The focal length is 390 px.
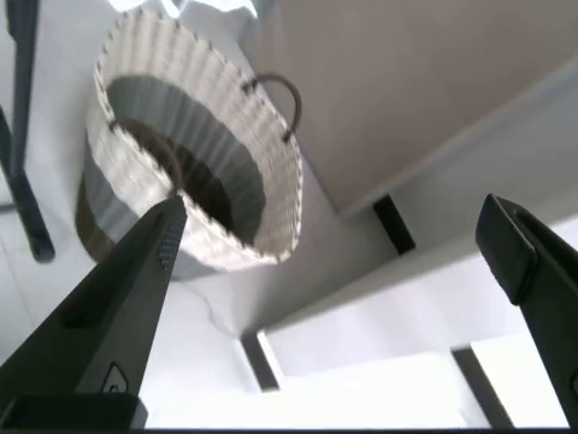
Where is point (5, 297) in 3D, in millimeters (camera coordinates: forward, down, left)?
(824, 169, 598)

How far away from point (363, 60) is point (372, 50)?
47 millimetres

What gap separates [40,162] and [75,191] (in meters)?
0.102

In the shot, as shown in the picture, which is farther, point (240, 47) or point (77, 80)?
point (240, 47)

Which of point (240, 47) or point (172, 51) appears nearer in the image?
point (172, 51)

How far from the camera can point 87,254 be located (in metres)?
0.928

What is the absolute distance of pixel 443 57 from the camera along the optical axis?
1.071 m

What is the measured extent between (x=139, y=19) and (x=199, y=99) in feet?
0.630

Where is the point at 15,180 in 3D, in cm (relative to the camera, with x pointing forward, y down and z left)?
(88.2, -8.3, 61.8)

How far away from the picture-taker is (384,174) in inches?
51.85

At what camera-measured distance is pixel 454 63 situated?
105.4 cm

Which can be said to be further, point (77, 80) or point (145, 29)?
point (77, 80)

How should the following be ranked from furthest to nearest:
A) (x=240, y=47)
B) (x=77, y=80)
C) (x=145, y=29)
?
(x=240, y=47) → (x=77, y=80) → (x=145, y=29)

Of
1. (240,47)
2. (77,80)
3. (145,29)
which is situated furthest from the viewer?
(240,47)

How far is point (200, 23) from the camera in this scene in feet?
4.551

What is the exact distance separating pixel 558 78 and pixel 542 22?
0.456 feet

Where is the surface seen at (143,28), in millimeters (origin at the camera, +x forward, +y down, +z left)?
(744, -362, 278)

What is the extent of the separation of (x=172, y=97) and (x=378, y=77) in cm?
67.8

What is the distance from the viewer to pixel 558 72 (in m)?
0.900

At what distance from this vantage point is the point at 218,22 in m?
1.447

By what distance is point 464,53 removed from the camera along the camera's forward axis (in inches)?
40.43

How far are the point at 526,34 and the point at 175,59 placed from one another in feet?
2.733

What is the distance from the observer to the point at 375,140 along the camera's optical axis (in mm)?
1306
